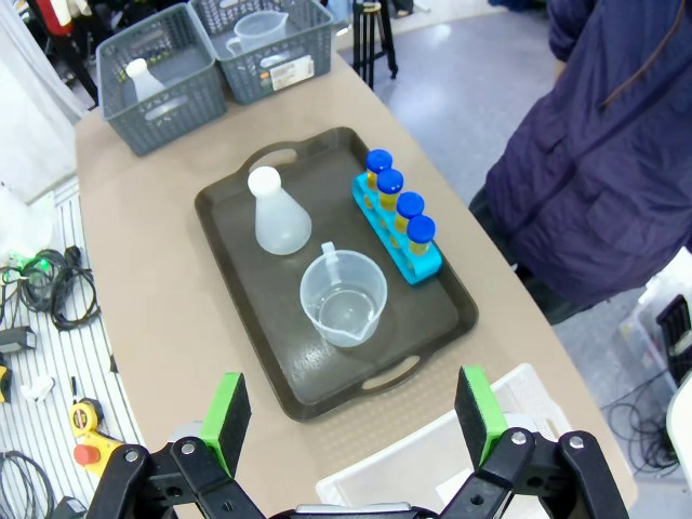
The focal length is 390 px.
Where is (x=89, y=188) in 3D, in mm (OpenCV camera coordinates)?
(-507, -155, 649)

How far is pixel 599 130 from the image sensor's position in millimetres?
420

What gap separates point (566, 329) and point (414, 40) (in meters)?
1.835

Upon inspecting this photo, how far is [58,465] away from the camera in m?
0.570

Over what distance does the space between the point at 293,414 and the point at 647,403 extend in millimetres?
1595

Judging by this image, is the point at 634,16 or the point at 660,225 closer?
the point at 634,16

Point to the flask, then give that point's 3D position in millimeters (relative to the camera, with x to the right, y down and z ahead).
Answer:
(277, 215), at (-89, -66, 496)

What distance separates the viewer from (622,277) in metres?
0.532

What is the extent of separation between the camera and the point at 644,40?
0.304 meters

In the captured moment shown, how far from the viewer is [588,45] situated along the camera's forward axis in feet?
1.287

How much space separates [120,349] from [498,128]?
189.3 cm

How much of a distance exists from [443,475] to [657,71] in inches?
22.11

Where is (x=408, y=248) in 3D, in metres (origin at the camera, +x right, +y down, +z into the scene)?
(0.079, -0.025, 0.505)

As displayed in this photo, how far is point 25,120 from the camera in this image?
1.281 meters

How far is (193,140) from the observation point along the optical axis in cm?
67.4

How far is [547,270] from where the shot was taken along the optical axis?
0.632 meters

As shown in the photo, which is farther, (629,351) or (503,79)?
(503,79)

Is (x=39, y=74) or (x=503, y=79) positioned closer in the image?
(x=39, y=74)
